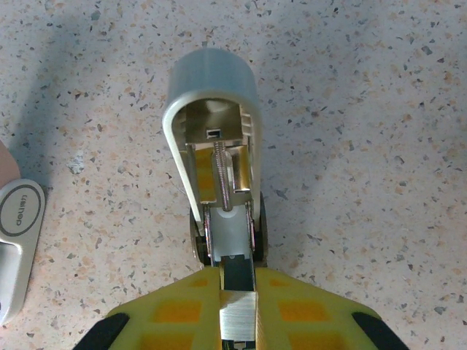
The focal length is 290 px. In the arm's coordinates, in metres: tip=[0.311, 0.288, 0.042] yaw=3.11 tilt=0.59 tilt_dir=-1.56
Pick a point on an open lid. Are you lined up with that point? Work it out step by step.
Open lid: at (212, 116)
Spot straight below the gripper: (238, 283)
Offset right in the picture ≈ -0.005 m
Offset up in the picture ≈ 0.047 m
Picture right, in the arm's axes = (cos(yaw), sin(yaw)) = (cos(3.11), sin(3.11)) = (-1.000, 0.032)
Picture up, in the arm's axes = (-sin(yaw), cos(yaw)) = (-0.032, -1.000)
Move = offset right × picture right + offset up × picture up = -0.005 × (-1.000, 0.032) + 0.047 × (-0.032, -1.000) = (0.003, -0.047) m
Target = tip + move = (0.311, 0.288) + (0.003, -0.047) = (0.314, 0.241) m
Distance to move = √(0.003² + (-0.047)²) = 0.047 m
Lined up (within 0.02 m)? 0.047 ≥ 0.02, so no
